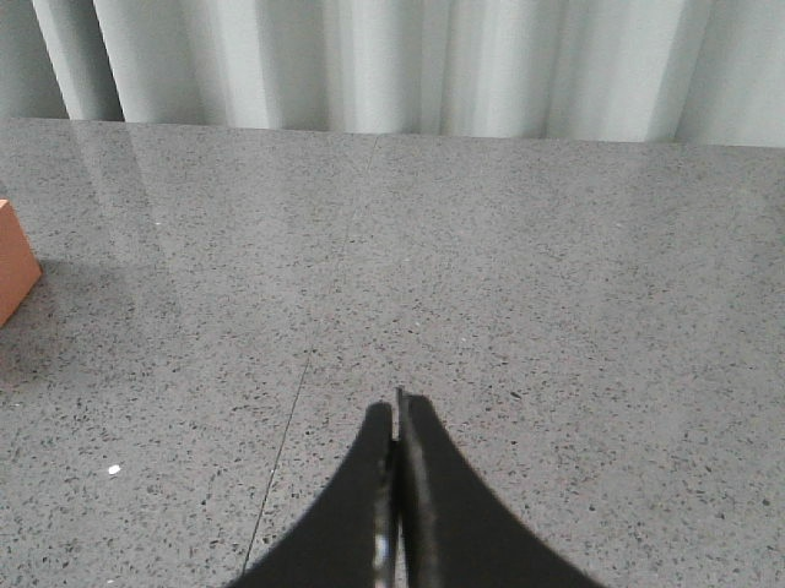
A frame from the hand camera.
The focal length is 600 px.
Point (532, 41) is 9.3 centimetres above the floor.
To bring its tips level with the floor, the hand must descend 16.3 centimetres.
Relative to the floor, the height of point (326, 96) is 2.2 centimetres.
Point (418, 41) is 8.9 centimetres above the floor.
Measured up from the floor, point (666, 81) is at 5.9 centimetres.
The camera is 25.8 centimetres above the floor.
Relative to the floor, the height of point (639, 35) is 10.0 centimetres.
